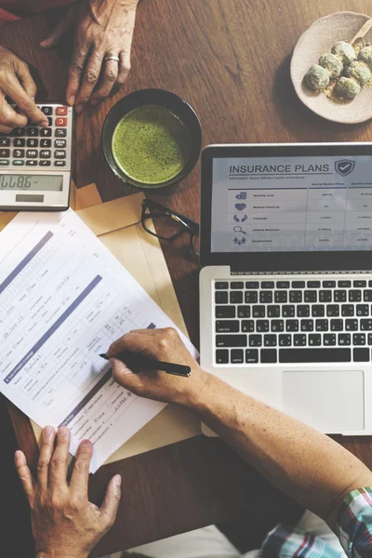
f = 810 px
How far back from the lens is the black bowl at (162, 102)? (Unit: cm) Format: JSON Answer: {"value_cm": 91.8}
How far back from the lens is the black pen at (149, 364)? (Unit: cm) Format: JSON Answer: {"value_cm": 89.8}
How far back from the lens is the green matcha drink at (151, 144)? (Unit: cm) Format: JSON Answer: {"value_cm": 91.7}
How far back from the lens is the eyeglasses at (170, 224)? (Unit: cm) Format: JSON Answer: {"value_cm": 95.9}
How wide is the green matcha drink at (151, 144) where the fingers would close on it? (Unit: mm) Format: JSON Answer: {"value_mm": 90}
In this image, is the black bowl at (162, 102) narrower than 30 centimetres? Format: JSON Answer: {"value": true}
